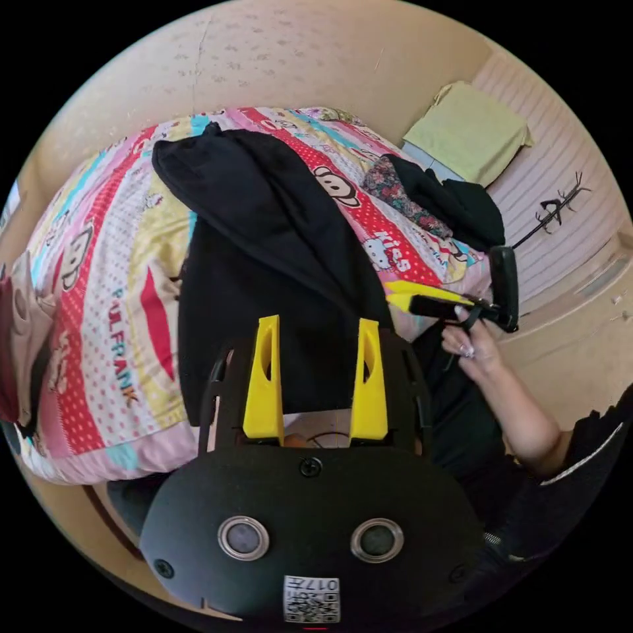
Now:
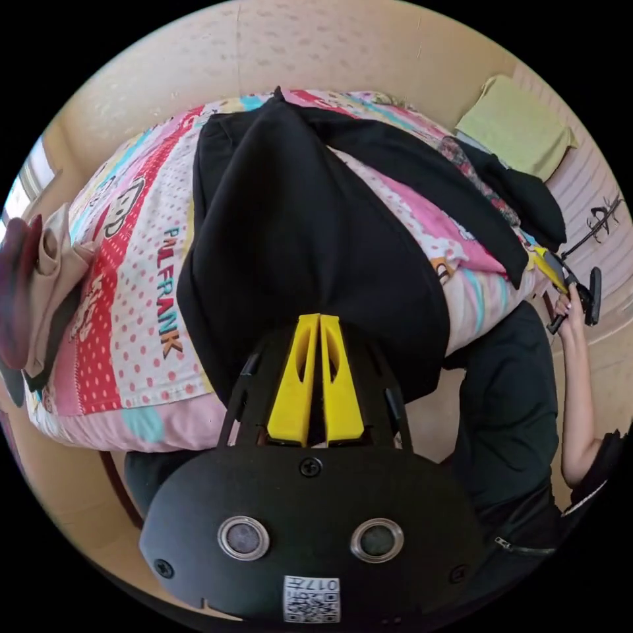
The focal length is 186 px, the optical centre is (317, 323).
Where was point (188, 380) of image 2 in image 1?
[148, 422]
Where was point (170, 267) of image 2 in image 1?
[120, 332]
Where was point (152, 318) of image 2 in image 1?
[112, 376]
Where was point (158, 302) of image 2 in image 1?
[115, 363]
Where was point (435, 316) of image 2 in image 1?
[332, 353]
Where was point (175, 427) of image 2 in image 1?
[146, 456]
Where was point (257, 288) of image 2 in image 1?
[185, 349]
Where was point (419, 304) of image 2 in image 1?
[315, 346]
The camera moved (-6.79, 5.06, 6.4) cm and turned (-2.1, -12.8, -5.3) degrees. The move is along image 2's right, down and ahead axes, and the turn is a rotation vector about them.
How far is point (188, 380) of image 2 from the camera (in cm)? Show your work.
Match in image 1: (148, 422)
Lens distortion: too large to triangulate
Depth by eye ~ 16.6 cm
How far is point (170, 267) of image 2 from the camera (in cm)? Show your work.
Match in image 1: (120, 332)
Lens distortion: too large to triangulate
Depth by eye ~ 19.1 cm
